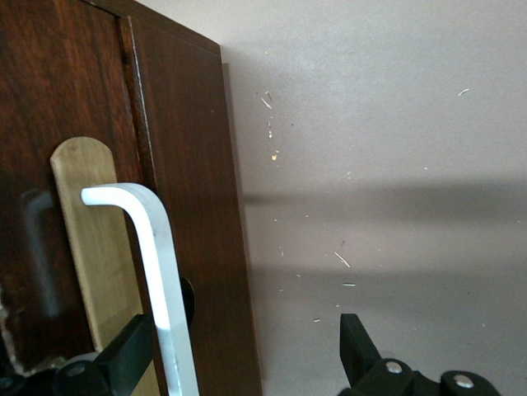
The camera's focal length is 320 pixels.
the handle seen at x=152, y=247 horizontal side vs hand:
left
